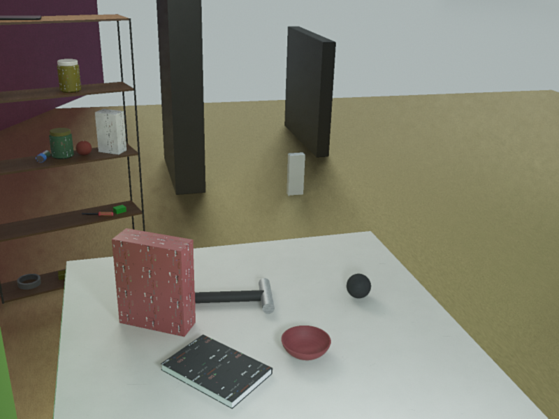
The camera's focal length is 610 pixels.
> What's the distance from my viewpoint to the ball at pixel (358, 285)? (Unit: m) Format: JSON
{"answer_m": 1.36}
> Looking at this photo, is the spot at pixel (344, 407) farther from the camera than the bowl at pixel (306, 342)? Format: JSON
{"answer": false}
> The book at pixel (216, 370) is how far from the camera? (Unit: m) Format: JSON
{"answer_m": 1.12}
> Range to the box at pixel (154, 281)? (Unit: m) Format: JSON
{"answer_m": 1.21}
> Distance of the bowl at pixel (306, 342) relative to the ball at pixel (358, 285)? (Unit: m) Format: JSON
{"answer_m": 0.21}
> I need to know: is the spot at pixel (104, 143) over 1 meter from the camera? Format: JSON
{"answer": true}
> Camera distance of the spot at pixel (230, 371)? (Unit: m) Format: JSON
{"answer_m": 1.12}
